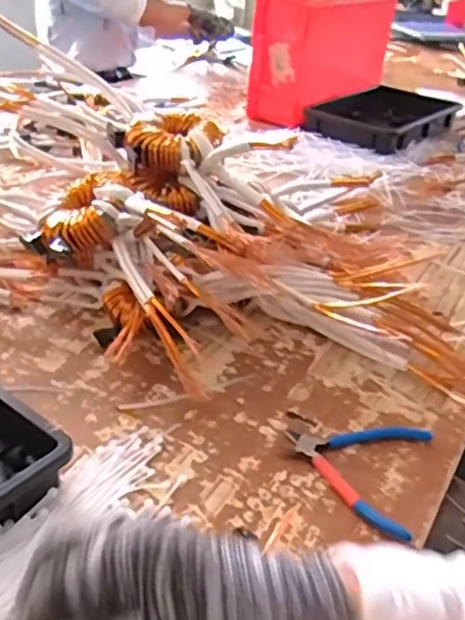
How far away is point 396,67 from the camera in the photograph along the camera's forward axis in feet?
6.950

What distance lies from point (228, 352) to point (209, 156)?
0.805 ft

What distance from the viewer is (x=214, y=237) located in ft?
2.356

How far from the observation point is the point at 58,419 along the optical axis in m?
0.650

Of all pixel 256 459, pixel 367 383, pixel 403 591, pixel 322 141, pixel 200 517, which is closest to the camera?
pixel 403 591

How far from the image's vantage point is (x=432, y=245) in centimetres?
99.4

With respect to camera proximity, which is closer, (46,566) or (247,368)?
(46,566)

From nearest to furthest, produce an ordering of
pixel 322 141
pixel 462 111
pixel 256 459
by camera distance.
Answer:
pixel 256 459
pixel 322 141
pixel 462 111

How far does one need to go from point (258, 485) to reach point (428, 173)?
35.48 inches

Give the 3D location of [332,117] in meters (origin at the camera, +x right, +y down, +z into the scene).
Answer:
(0.230, -0.443, 1.411)

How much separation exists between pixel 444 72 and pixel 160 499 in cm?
195.7

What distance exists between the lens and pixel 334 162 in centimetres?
128.2

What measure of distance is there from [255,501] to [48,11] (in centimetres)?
169.0

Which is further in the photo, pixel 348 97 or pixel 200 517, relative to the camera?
pixel 348 97

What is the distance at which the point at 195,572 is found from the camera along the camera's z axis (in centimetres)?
26.9

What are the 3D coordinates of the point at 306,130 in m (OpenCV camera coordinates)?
(0.172, -0.415, 1.424)

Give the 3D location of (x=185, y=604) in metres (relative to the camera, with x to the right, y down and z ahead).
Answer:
(-0.019, 0.120, 0.262)

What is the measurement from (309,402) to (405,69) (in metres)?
1.791

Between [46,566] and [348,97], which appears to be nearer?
[46,566]

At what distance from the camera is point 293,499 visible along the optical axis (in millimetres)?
573

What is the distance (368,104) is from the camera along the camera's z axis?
1569mm

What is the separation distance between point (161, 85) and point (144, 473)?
1.901m

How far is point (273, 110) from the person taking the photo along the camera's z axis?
57.66 inches
